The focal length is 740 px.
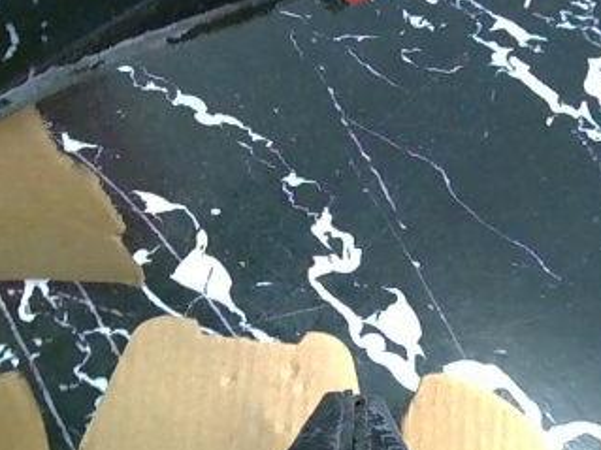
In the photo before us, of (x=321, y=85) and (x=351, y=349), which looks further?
(x=321, y=85)

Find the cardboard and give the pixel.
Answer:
(227, 407)

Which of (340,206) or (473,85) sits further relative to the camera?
(473,85)

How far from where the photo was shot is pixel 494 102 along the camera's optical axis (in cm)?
27.4

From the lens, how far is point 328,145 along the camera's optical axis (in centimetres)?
25.7

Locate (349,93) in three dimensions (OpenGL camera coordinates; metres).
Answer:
(0.018, 0.046, -0.269)

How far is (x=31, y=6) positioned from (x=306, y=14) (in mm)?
175

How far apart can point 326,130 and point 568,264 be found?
3.71 inches

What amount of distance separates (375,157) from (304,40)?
5.5cm

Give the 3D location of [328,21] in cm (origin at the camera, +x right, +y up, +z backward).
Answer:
(1.1, 7.5, -28.4)

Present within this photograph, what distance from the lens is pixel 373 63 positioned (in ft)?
0.91

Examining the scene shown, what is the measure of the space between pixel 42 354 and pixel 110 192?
0.06m

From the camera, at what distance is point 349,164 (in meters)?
0.25

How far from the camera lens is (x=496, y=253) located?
242 millimetres

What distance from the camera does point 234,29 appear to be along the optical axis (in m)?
0.28

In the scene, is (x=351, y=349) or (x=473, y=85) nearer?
(x=351, y=349)

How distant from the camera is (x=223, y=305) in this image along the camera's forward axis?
0.734 ft

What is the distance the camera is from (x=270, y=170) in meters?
0.25
